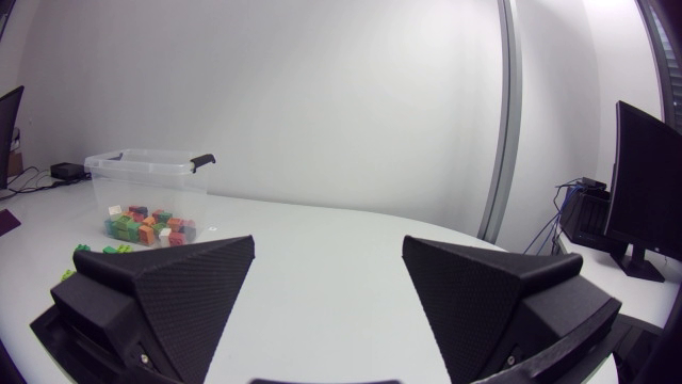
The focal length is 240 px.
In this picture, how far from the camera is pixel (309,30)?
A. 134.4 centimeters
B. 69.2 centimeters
B

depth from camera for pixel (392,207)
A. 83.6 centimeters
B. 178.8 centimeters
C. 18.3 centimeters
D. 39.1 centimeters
A

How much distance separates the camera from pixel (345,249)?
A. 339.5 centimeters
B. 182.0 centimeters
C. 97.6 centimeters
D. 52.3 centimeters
D

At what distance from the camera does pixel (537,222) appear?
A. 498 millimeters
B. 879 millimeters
B

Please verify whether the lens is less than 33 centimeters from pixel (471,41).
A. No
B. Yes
A

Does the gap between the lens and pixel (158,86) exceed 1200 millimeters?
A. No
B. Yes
A

